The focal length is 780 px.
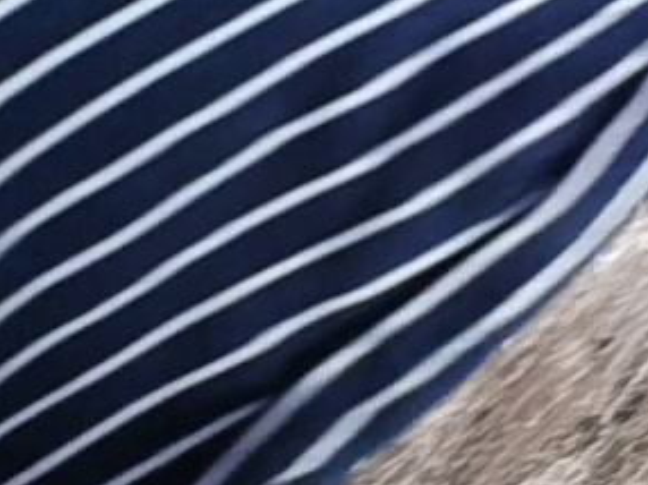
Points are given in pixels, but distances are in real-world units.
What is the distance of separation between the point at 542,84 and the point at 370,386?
0.159 ft

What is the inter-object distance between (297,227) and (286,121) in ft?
0.045

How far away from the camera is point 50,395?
0.083 m

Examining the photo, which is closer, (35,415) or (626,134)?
(35,415)

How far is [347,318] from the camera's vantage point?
0.103 m

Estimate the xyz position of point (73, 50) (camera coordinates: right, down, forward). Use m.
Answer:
(-0.023, -0.017, 0.067)

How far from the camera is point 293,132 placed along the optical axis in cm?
8.4

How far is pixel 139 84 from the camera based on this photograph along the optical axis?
0.072 metres

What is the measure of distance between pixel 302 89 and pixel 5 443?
53 mm

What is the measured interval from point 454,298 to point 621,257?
45 mm

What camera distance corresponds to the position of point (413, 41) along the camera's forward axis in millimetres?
88

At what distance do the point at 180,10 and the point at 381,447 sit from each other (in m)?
0.076

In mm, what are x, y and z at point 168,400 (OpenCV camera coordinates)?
(-19, 19, 92)

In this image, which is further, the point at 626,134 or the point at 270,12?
the point at 626,134

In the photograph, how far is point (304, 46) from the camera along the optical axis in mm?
80

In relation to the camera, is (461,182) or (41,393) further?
(461,182)

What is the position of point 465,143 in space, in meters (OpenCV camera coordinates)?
(0.019, -0.013, 0.100)

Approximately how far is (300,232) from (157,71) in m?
0.028

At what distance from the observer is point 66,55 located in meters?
0.066

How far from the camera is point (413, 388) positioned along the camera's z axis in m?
0.115

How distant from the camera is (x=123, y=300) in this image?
0.271ft
